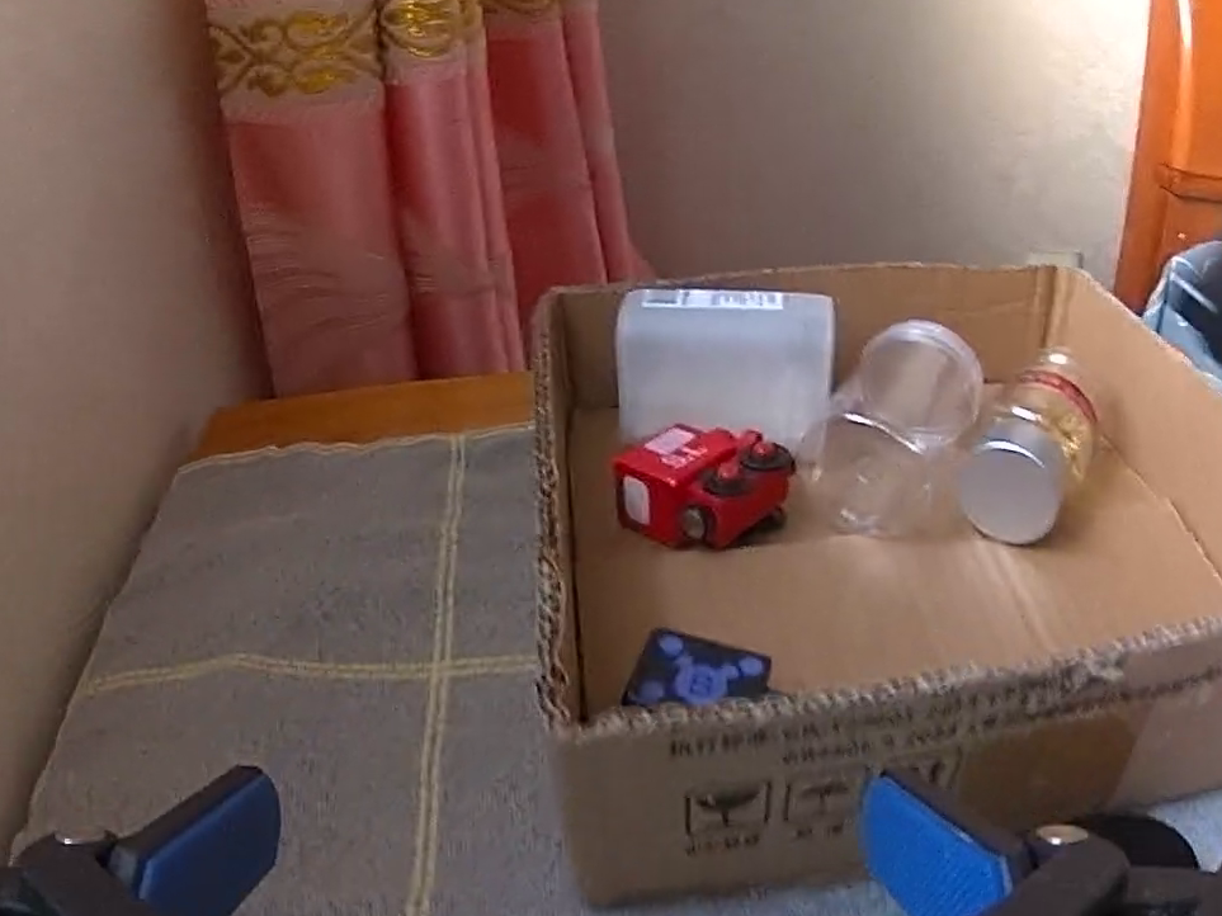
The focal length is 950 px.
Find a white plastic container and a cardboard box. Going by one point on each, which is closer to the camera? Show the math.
White plastic container: at (699, 357), depth ≈ 35.5 cm
Cardboard box: at (1207, 546), depth ≈ 30.4 cm
Depths: 30.4 < 35.5
Closer to the camera: cardboard box
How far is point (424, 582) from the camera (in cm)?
35.1
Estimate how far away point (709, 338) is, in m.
0.352
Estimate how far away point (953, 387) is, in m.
0.349
